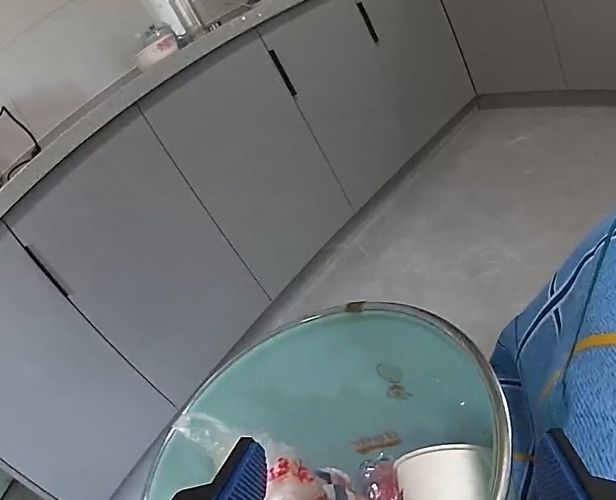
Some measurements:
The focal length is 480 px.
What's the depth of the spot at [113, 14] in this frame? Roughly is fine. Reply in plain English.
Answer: The range from the camera to the spot at [113, 14] is 145 cm.
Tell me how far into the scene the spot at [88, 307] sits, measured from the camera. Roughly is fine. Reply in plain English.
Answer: From the lens, the spot at [88, 307] is about 101 cm away.
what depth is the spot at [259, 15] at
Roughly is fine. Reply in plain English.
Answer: The spot at [259, 15] has a depth from the camera of 118 cm.
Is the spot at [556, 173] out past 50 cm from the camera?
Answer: yes
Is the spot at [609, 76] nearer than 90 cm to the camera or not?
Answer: no
